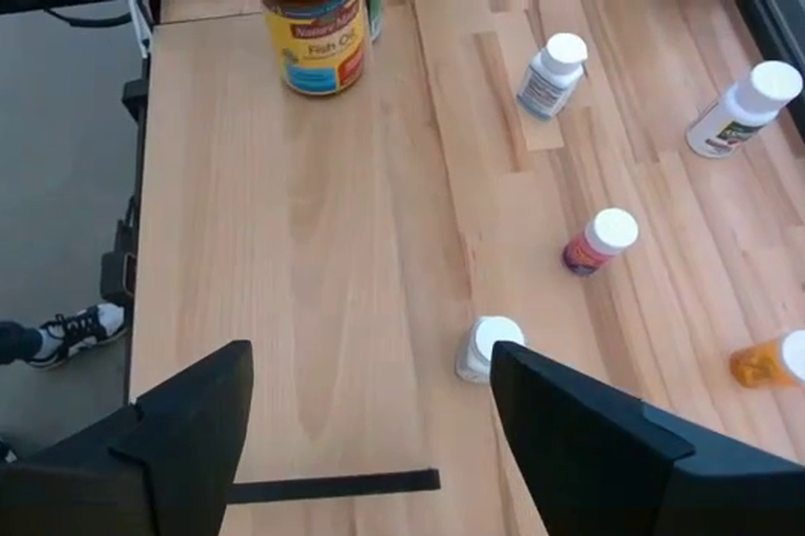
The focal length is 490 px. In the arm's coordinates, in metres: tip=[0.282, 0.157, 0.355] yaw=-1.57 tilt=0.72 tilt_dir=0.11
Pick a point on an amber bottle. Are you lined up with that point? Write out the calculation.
Amber bottle: pixel (322, 44)
Going straight down, the gripper lands at: (379, 423)
Error right in the picture ≈ -0.034 m
Error up in the picture ≈ 0.257 m
Picture right, in the arm's axes = (cos(yaw), sin(yaw)) = (cos(-1.57), sin(-1.57)) = (0.001, -1.000)
Picture up, in the arm's axes = (-sin(yaw), cos(yaw)) = (1.000, 0.001)
Move = error right × picture right + error up × picture up = -0.034 × (0.001, -1.000) + 0.257 × (1.000, 0.001) = (0.257, 0.034) m
New position = tip + move = (0.282, 0.157) + (0.257, 0.034) = (0.539, 0.191) m
Length of the move = √(0.257² + 0.034²) = 0.259 m
Lined up (within 0.02 m)? 0.259 ≥ 0.02, so no
